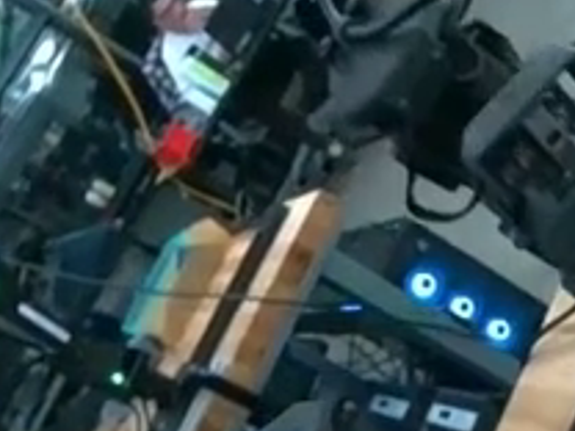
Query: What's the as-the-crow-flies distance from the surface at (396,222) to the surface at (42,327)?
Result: 3.0 ft
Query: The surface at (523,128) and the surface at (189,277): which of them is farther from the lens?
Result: The surface at (189,277)
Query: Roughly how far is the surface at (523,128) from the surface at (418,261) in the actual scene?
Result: 5.6 ft
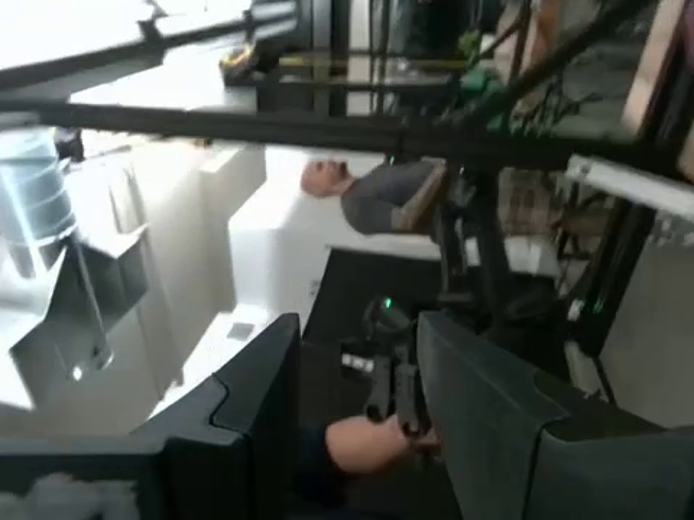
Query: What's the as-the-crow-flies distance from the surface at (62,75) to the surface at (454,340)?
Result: 6.2 ft
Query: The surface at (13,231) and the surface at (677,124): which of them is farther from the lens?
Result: The surface at (13,231)
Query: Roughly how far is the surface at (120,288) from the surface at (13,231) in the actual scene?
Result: 2.0 ft
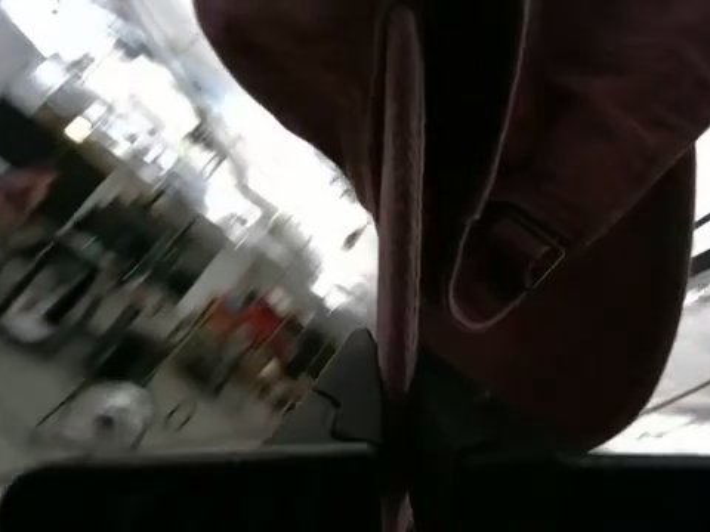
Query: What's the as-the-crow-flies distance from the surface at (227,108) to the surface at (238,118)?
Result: 0.4 ft
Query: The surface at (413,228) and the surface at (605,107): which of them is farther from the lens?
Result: The surface at (605,107)
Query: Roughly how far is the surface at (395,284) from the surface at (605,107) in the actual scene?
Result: 0.3 ft
